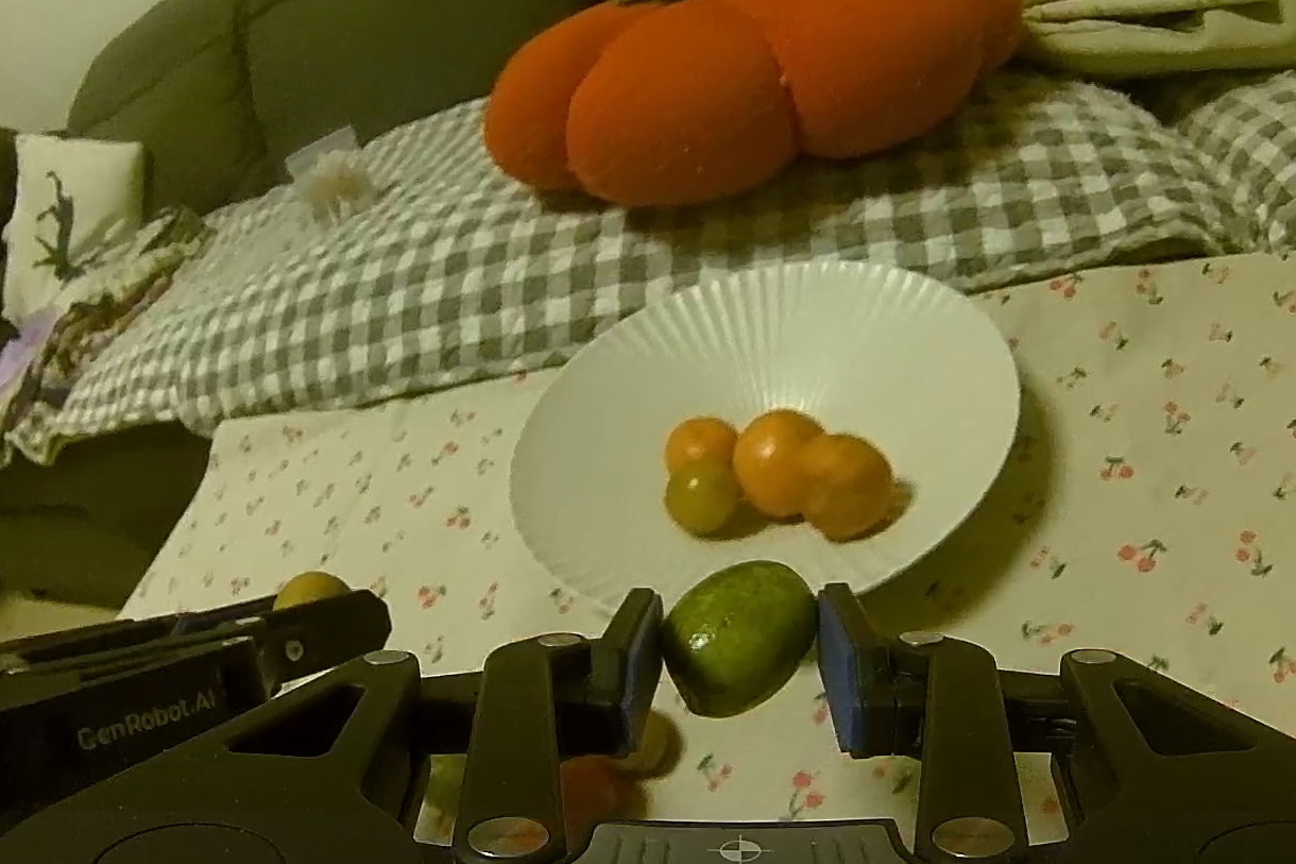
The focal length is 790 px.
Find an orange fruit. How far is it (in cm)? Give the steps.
Location: (768, 450)
Edge pixels: (759, 511), (785, 410)
Span in the image = √((785 − 759)² + (511 − 410)²) = 104 px
True span ≈ 4.0 cm
Distance = focal length × true span ÷ span in the image = 790 × 4.0 ÷ 104 = 30.4 cm
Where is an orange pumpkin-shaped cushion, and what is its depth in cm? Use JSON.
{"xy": [667, 99], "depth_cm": 38.9}
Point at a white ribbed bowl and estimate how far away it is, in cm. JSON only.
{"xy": [891, 358], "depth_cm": 34.8}
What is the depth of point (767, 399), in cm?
37.4
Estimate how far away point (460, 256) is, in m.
0.483
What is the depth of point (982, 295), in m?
0.381
